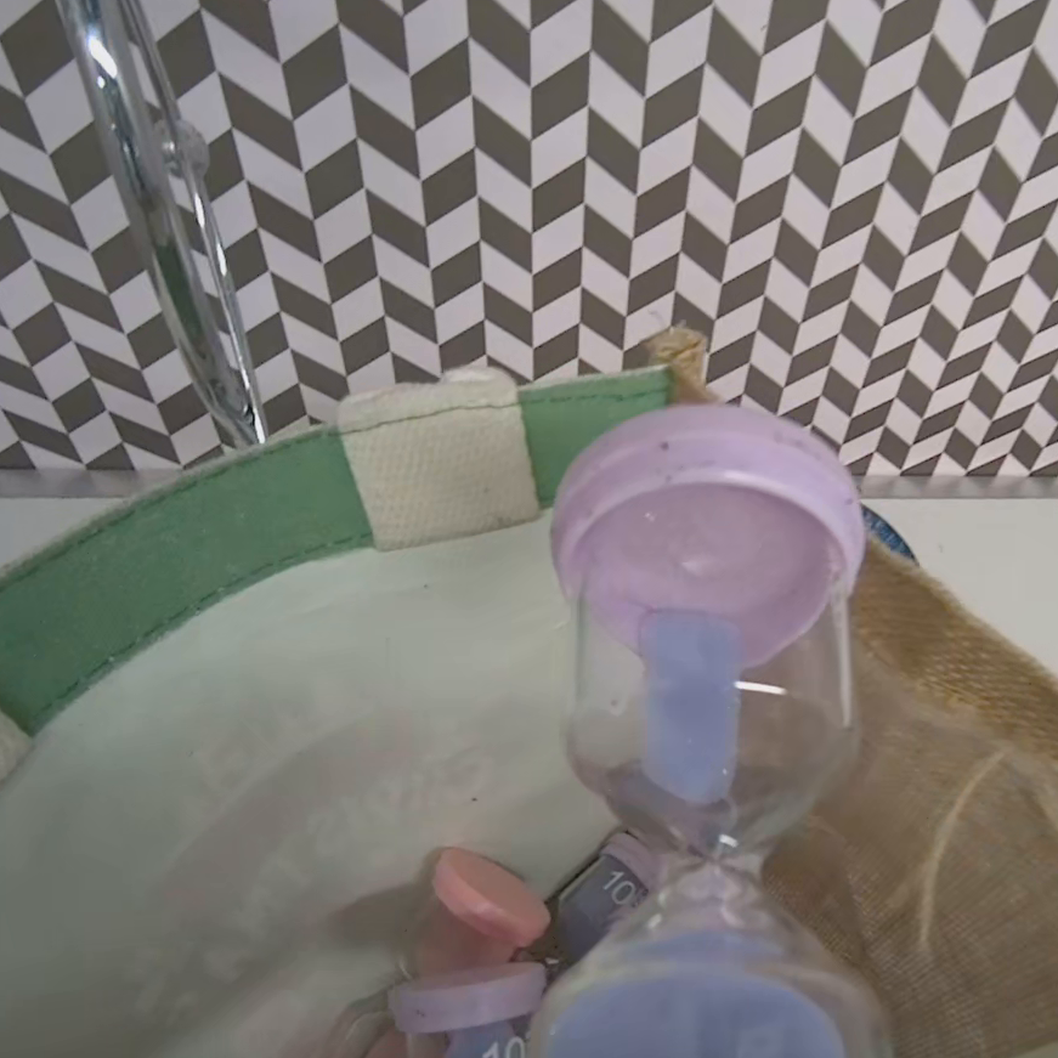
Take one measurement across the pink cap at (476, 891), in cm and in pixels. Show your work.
True span ≈ 4.3 cm
Edge pixels: (434, 867), (544, 930)
Span in the image = √((544 − 434)² + (930 − 867)²) = 127 px
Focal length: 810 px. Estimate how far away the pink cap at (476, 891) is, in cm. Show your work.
Depth = focal length × true span / span in the image = 810 × 4.3 / 127 = 27.4 cm
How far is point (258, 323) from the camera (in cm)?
43.4
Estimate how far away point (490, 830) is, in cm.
28.9
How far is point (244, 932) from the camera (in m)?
0.232
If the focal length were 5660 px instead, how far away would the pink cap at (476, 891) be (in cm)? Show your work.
Depth = focal length × true span / span in the image = 5660 × 4.3 / 127 = 191.6 cm
